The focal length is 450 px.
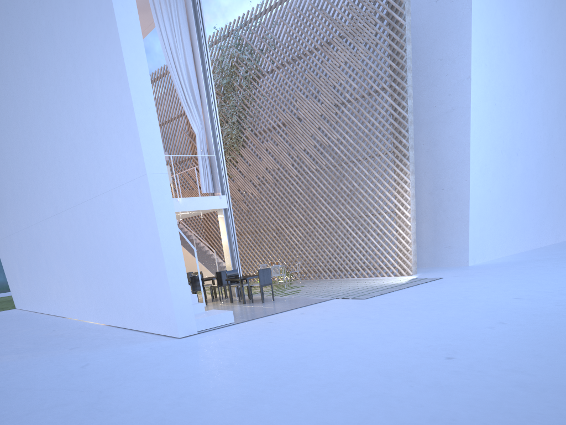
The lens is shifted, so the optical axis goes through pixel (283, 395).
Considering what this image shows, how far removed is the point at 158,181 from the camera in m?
3.82

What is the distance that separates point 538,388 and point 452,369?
471 millimetres

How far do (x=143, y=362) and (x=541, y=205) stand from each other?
803cm

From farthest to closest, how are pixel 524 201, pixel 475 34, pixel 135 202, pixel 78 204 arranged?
1. pixel 524 201
2. pixel 475 34
3. pixel 78 204
4. pixel 135 202

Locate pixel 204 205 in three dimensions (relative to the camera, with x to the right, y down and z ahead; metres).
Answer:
(-1.06, -2.57, 6.14)

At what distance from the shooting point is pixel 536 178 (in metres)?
7.86

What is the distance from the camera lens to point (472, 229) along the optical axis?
6856 millimetres

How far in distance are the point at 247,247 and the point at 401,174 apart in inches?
137

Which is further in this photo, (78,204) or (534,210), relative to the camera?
(534,210)

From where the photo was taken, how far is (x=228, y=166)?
843 cm

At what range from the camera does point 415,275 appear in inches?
260

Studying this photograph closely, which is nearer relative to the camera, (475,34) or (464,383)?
(464,383)

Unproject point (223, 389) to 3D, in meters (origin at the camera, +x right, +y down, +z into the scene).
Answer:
(-0.34, -0.04, 2.58)

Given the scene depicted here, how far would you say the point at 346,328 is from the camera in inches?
146

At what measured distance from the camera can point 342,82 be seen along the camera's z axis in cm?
641

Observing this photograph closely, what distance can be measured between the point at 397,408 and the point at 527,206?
7632 mm

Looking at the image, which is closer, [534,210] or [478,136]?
[478,136]

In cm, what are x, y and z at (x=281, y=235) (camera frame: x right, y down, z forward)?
(-3, -285, 809)

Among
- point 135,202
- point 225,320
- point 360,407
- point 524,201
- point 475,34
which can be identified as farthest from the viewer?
point 524,201

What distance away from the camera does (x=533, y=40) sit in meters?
7.00

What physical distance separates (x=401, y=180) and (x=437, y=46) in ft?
6.35

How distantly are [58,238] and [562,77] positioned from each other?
8653mm

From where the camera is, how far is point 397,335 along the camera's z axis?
328 centimetres
